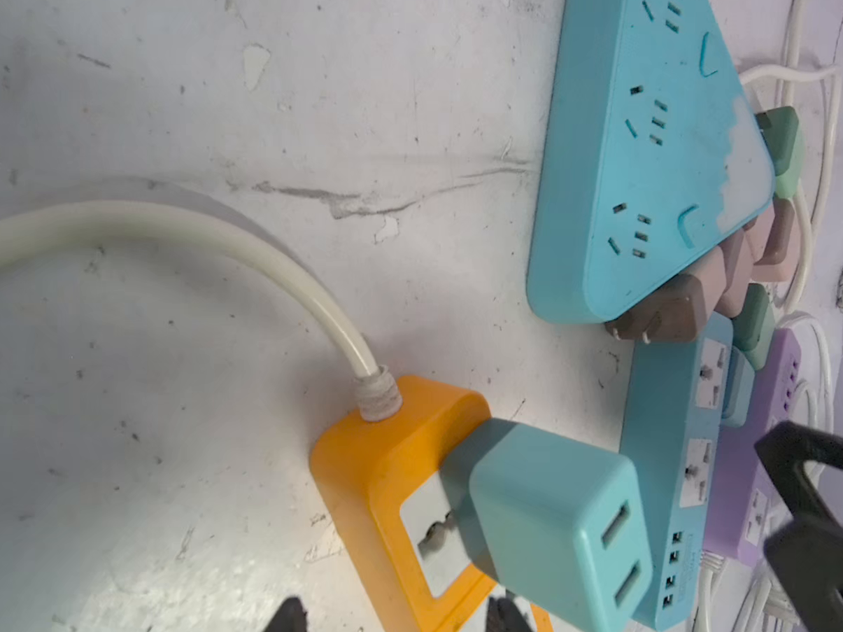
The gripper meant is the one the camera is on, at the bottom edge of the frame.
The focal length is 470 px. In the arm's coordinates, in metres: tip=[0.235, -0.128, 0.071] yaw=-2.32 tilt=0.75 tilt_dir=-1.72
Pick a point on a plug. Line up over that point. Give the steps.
Plug: at (551, 527)
Where the gripper would land: (280, 529)
Error right in the image: about 0.033 m
Error up in the image: about 0.016 m
Image right, in the arm's axes = (cos(yaw), sin(yaw)) = (cos(-2.32), sin(-2.32)) = (-0.681, -0.732)
Image up, in the arm's axes = (-sin(yaw), cos(yaw)) = (0.732, -0.681)
Move = error right * image right + error up * image up = 0.033 * (-0.681, -0.732) + 0.016 * (0.732, -0.681) = (-0.011, -0.035) m
Target = tip + move = (0.235, -0.128) + (-0.011, -0.035) = (0.224, -0.163) m
Distance to move = sqrt((-0.011)^2 + (-0.035)^2) = 0.037 m
Already lined up (within 0.02 m)? 0.037 >= 0.02, so no
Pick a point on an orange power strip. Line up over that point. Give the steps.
Orange power strip: at (368, 476)
Where the gripper would land: (280, 529)
Error right in the image: about 0.011 m
Error up in the image: about 0.020 m
Image right, in the arm's axes = (cos(yaw), sin(yaw)) = (cos(-2.32), sin(-2.32)) = (-0.681, -0.732)
Image up, in the arm's axes = (-sin(yaw), cos(yaw)) = (0.732, -0.681)
Move = error right * image right + error up * image up = 0.011 * (-0.681, -0.732) + 0.020 * (0.732, -0.681) = (0.007, -0.022) m
Target = tip + move = (0.235, -0.128) + (0.007, -0.022) = (0.242, -0.150) m
Distance to move = sqrt(0.007^2 + (-0.022)^2) = 0.023 m
Already lined up (within 0.02 m)? 0.023 >= 0.02, so no
